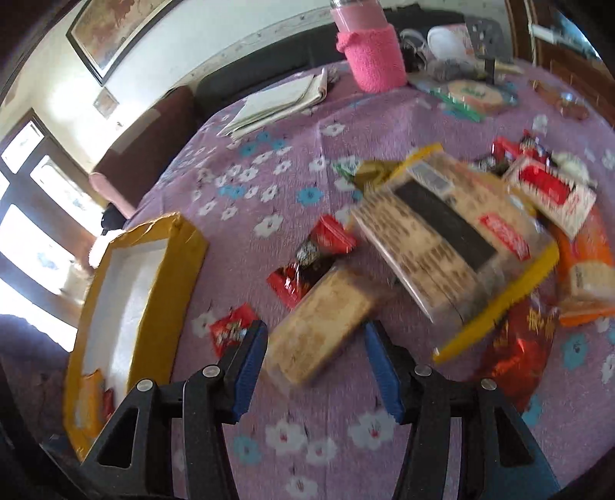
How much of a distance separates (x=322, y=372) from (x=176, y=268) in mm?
141

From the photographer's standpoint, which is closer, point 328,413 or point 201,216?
point 328,413

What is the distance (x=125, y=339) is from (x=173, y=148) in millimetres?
1483

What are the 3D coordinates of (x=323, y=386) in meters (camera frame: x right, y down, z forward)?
(0.005, 0.066, 0.117)

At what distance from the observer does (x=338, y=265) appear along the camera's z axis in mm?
142

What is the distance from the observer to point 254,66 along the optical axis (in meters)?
1.002

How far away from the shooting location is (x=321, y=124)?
237 mm

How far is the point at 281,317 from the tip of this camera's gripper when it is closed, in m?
0.028

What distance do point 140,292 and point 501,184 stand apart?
13.12 inches

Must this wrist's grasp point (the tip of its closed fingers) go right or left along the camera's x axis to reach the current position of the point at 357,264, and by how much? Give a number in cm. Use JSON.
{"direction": "right", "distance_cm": 2.6}

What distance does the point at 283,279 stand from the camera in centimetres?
15.2

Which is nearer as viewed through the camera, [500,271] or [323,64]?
[500,271]

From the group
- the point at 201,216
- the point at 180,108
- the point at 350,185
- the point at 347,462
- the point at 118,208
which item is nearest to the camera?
the point at 347,462

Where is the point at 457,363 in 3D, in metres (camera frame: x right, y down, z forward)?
(0.073, 0.050, 0.096)

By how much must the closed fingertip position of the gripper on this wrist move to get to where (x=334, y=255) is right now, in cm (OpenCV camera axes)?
(1.1, -4.2, 1.4)

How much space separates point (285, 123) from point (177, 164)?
27.1cm

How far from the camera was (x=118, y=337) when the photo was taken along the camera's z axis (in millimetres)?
204

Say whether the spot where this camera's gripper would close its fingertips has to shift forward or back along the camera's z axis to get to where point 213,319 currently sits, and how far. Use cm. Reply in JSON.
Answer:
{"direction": "forward", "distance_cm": 3.8}

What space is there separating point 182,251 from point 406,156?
8.09 inches

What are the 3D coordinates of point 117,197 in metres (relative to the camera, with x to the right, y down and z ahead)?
(-1.090, -0.370, 0.935)

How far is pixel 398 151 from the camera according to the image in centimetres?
17.8

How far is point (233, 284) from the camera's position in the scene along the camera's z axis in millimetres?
177

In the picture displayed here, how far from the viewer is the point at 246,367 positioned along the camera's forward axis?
0.271 feet

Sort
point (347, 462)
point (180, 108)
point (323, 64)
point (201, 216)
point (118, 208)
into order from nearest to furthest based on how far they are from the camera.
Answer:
point (347, 462) < point (201, 216) < point (323, 64) < point (118, 208) < point (180, 108)

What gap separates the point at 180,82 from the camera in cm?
120.1

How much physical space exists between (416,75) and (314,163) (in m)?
0.244

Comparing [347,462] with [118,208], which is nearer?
[347,462]
